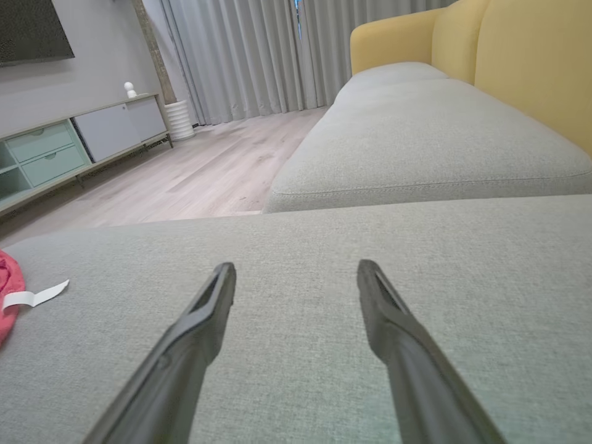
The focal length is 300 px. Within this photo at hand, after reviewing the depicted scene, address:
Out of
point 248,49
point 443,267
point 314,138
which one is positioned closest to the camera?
point 443,267

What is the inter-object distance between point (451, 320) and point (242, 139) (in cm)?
267.9

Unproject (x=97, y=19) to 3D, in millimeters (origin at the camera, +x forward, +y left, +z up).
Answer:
(2598, 1674, 1707)

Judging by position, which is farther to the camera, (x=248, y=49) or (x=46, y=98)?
(x=248, y=49)

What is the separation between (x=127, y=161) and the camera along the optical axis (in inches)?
110.63

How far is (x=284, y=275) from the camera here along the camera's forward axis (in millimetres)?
248

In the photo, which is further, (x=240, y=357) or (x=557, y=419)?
(x=240, y=357)

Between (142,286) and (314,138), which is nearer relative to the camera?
(142,286)

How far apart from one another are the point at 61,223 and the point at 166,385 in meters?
2.044

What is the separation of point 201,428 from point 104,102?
10.352ft

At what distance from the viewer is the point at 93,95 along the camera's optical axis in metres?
2.524

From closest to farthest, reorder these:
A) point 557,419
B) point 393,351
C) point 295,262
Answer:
1. point 393,351
2. point 557,419
3. point 295,262

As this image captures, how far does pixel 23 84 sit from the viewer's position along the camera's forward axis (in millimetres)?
2028

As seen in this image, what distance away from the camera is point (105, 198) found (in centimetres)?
190.0

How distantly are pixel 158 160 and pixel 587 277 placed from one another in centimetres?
278.0

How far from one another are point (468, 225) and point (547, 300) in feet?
0.355

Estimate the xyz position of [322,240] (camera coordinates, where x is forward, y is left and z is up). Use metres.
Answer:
(0.293, -0.025, -0.018)

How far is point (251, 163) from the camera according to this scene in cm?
199.1

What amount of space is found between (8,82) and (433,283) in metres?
2.783

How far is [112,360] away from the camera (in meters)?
0.198

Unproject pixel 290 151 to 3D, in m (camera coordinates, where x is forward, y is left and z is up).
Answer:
(2.051, 0.036, 0.463)

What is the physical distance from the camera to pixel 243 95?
3.624 m

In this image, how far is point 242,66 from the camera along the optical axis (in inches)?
137.53
